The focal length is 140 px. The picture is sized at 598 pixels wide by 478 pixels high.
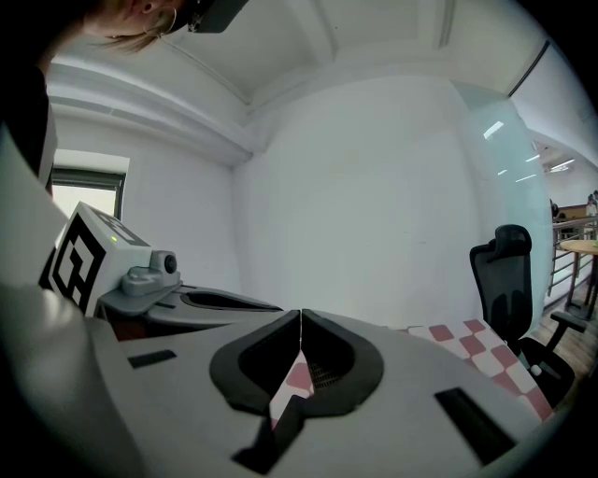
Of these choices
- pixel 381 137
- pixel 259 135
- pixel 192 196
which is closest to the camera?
pixel 381 137

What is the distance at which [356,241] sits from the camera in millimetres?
958

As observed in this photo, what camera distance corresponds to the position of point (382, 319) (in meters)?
0.899

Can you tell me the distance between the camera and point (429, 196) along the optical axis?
2.386 ft

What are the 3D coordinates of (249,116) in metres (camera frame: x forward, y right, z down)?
(1.347, -0.608, -1.506)

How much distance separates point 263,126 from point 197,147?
703 mm

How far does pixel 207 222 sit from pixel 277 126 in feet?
3.775

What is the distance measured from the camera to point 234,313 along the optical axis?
3.45 inches

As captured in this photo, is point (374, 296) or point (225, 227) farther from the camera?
point (225, 227)

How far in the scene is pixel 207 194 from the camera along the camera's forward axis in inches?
46.36

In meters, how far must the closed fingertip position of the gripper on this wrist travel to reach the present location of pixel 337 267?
0.976

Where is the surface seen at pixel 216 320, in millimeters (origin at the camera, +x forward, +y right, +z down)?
(73, -52, 51)

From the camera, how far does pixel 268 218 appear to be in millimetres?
1246

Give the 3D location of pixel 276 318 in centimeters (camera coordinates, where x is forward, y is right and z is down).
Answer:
(8.6, -1.6, 5.3)

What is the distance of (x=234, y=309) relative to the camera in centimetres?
9.4

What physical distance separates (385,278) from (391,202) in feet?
1.745

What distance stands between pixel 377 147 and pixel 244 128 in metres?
1.489

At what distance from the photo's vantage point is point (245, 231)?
1.381m

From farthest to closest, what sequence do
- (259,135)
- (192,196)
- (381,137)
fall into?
(259,135) → (192,196) → (381,137)

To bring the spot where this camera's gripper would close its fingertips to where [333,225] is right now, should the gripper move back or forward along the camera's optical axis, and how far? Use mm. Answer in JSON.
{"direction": "forward", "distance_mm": 911}

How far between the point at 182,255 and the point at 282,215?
90.4cm

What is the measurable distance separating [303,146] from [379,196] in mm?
742

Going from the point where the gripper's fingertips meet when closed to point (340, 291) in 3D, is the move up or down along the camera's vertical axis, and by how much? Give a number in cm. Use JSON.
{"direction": "down", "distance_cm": 35.1}

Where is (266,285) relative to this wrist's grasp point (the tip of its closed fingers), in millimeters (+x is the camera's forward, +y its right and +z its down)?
(1213, -315, 395)

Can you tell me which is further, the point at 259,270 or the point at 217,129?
the point at 259,270

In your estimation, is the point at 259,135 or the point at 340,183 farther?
the point at 259,135

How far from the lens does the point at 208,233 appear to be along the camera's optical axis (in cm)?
118.3
